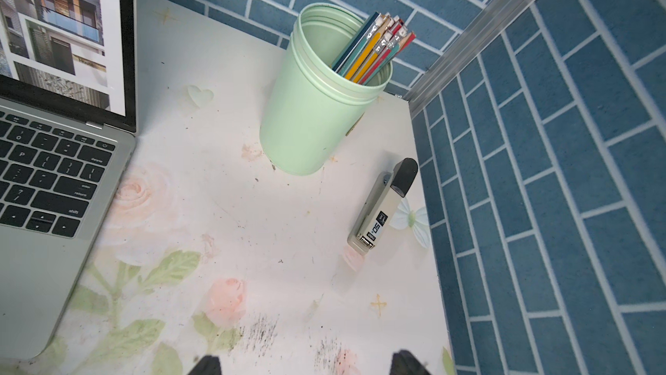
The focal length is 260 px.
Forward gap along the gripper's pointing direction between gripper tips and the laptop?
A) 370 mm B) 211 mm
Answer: B
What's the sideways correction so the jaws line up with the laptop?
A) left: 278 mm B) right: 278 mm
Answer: A
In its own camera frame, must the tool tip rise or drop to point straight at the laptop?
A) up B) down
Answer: A
